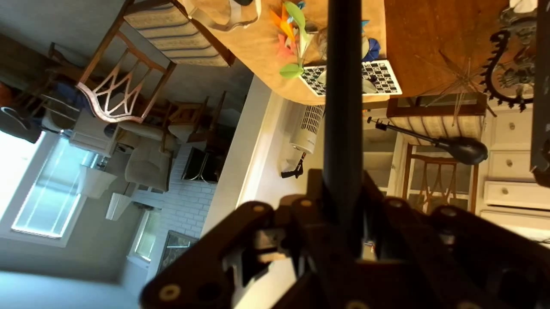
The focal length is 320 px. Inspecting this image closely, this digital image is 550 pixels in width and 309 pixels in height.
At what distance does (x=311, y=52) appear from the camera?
864 mm

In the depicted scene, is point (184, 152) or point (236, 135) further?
point (184, 152)

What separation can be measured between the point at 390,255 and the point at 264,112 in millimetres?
1860

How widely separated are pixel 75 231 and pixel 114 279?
2.733ft

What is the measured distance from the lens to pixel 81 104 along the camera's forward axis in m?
2.874

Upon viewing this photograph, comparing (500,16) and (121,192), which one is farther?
(121,192)

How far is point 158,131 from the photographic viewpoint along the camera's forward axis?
3.425 meters

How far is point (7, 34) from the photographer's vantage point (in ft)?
9.614

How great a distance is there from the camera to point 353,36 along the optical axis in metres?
0.149

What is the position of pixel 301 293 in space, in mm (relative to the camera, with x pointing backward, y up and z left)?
(-84, -37, -6)

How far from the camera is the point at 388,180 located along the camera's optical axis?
2.298m

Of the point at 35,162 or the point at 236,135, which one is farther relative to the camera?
the point at 35,162

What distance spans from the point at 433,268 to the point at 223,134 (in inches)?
134.38

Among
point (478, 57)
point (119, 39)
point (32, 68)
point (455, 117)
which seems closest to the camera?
point (478, 57)

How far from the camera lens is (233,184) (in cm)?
183.3

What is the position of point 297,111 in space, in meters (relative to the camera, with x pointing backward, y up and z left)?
(-1.921, 0.267, -0.122)

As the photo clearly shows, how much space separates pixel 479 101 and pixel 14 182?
443.3 centimetres

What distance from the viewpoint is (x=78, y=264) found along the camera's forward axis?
3.889 meters

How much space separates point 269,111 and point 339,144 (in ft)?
5.968

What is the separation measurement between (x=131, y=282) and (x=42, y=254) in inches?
41.29

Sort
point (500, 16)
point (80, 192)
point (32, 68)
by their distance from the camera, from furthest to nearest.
1. point (80, 192)
2. point (32, 68)
3. point (500, 16)

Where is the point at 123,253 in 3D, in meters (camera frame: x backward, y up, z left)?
(-4.236, -1.321, 2.059)

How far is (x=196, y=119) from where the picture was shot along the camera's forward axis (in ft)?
10.232
